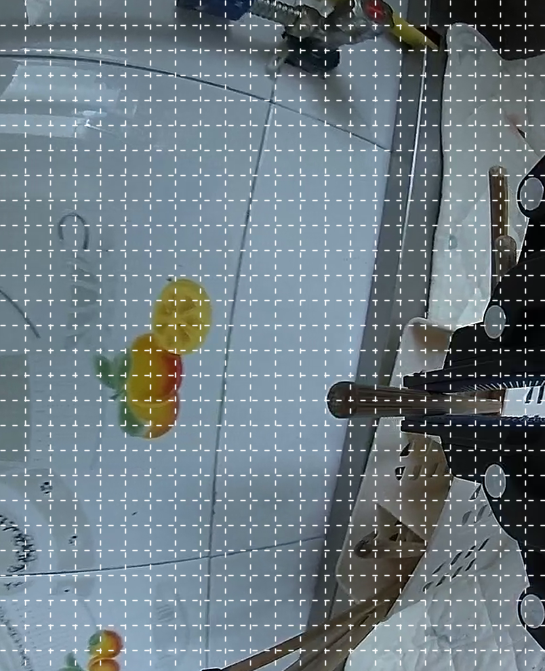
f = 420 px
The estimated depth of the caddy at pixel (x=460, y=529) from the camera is 21.7cm.
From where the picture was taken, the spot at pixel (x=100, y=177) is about 21.6cm away.
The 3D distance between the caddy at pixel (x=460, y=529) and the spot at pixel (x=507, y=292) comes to 20.3cm.
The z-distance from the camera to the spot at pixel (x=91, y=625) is 23.7cm.
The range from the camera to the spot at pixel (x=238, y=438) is 28.1cm.
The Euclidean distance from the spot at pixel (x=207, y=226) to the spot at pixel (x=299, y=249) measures 6.7cm.
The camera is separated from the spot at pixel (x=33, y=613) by 21.5cm.
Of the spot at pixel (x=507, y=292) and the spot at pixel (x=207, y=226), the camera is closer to the spot at pixel (x=507, y=292).
